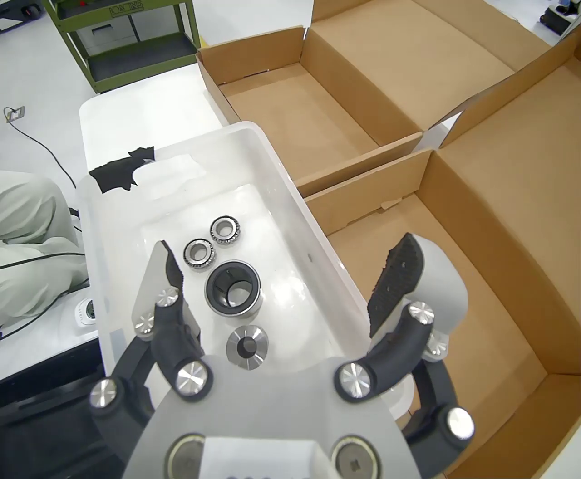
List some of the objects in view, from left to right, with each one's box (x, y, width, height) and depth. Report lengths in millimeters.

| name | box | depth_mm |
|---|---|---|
| green utility cart | [42, 0, 158, 93] | 1193 |
| white round device | [74, 298, 21, 29] | 437 |
| white plastic bin | [78, 122, 292, 252] | 253 |
| silver roller bearing | [183, 239, 33, 30] | 273 |
| cardboard box | [198, 0, 350, 196] | 360 |
| silver roller bearing | [210, 215, 31, 29] | 290 |
| silver roller bearing | [226, 325, 42, 46] | 192 |

